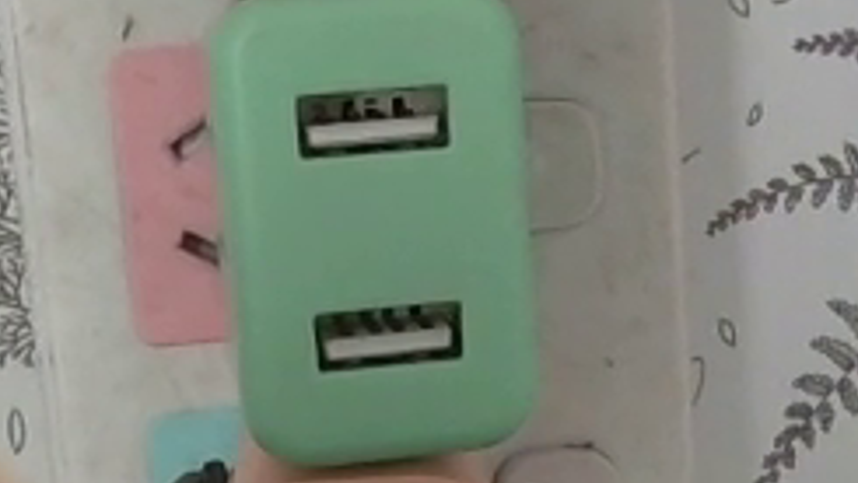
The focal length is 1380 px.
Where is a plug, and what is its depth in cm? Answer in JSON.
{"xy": [365, 106], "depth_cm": 11.4}
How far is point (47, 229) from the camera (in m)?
0.159
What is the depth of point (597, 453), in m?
0.168
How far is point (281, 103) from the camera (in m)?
0.112
